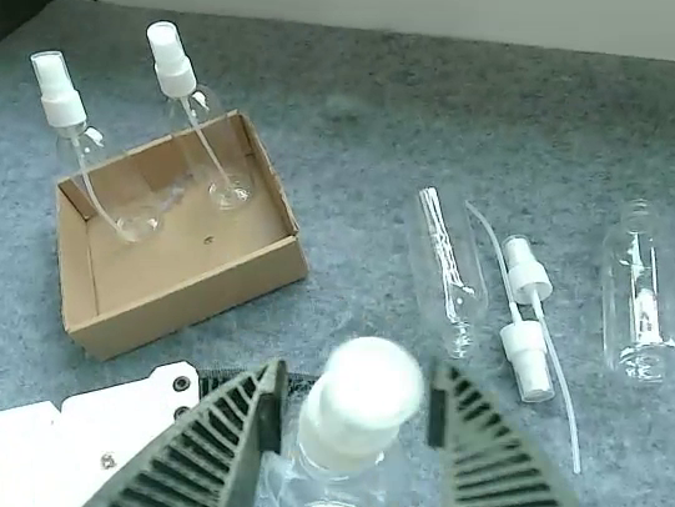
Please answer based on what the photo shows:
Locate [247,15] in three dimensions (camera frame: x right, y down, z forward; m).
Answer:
(-0.096, -0.252, 0.607)

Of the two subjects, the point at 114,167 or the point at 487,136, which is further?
the point at 487,136

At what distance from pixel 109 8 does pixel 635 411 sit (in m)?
0.682

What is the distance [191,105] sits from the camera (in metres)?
0.367

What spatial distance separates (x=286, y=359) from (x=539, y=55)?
1.098ft

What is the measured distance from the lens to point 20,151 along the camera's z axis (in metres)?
0.535

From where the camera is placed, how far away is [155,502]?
0.084m

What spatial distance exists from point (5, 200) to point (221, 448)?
488 mm

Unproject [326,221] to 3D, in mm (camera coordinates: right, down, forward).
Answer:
(-8, -23, 414)

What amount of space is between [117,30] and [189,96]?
0.351 meters

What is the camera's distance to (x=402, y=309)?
0.358m

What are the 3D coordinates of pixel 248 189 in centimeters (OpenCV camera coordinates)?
(-6.9, -5.0, 44.0)

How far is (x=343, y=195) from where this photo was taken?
0.426 metres

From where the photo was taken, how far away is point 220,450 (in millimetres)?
96

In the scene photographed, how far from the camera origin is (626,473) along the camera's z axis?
0.278 meters

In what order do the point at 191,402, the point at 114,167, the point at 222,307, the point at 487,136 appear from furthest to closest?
1. the point at 487,136
2. the point at 114,167
3. the point at 222,307
4. the point at 191,402

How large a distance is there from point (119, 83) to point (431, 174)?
0.346m

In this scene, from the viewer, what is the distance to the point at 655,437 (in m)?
0.286

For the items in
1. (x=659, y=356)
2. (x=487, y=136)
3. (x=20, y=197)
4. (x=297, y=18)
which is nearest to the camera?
(x=659, y=356)

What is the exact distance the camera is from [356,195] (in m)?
0.424

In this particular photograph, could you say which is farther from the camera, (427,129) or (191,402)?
(427,129)

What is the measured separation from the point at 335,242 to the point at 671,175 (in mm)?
232

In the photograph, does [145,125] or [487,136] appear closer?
[487,136]
